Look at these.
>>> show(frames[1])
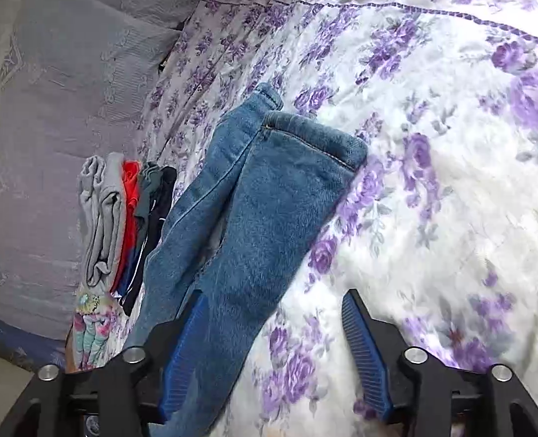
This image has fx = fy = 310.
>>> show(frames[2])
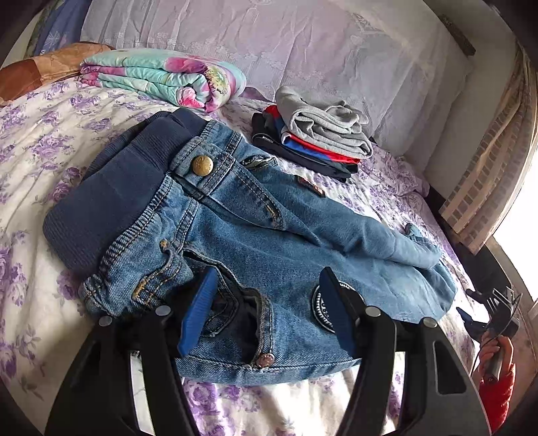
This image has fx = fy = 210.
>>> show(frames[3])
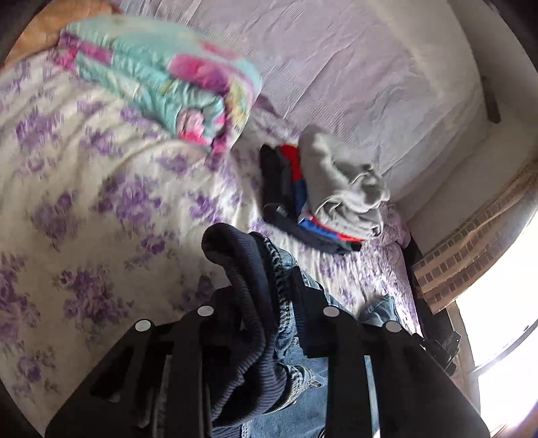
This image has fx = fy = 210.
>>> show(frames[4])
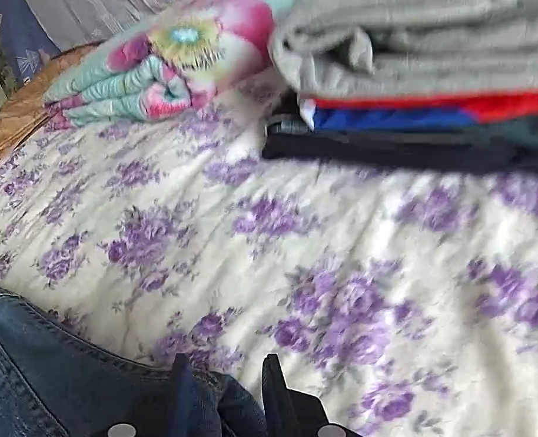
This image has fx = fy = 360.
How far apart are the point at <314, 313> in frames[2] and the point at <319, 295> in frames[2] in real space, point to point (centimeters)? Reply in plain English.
Measured point to point, the point at <314, 313> in frames[2] and the point at <319, 295> in frames[2] are 1.8 centimeters apart.
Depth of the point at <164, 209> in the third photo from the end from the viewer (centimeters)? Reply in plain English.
The distance between the lens and the point at <164, 209> in the third photo from the end is 11.8 centimeters.
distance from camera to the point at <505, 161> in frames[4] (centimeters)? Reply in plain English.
The depth of the point at <505, 161> in frames[4] is 20.9 centimeters.
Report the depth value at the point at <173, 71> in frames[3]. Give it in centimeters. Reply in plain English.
The point at <173, 71> in frames[3] appears at a camera distance of 21.7 centimeters.
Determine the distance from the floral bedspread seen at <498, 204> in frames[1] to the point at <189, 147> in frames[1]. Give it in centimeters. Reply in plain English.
From the floral bedspread seen at <498, 204> in frames[1] to the point at <189, 147> in frames[1] it is 57.0 centimeters.
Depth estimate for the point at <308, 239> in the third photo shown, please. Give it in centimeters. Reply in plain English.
The point at <308, 239> in the third photo shown appears at a camera distance of 37.1 centimeters.
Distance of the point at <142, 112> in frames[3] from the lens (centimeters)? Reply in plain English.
Along the camera's viewing axis, the point at <142, 112> in frames[3] is 23.6 centimeters out.
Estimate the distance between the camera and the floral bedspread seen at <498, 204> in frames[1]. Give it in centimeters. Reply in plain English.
The range from the camera to the floral bedspread seen at <498, 204> in frames[1] is 7.1 centimeters.
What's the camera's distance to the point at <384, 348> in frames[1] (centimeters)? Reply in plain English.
By my estimate, the point at <384, 348> in frames[1] is 7.8 centimeters from the camera.
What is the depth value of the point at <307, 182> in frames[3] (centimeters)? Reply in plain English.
Seen from the camera, the point at <307, 182> in frames[3] lies at a depth of 34.3 centimeters.
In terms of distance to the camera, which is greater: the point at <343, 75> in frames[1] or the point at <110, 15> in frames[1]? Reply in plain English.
For the point at <343, 75> in frames[1] versus the point at <110, 15> in frames[1], the deeper object is the point at <110, 15> in frames[1].
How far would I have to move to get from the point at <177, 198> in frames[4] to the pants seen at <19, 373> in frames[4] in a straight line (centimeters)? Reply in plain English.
Measured point to point, the point at <177, 198> in frames[4] and the pants seen at <19, 373> in frames[4] are 18.3 centimeters apart.
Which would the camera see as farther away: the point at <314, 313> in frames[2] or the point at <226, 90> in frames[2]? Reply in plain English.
Of the point at <314, 313> in frames[2] and the point at <226, 90> in frames[2], the more remote from the camera is the point at <226, 90> in frames[2].
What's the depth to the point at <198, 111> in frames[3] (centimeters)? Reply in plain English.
Measured from the camera, the point at <198, 111> in frames[3] is 26.0 centimeters away.
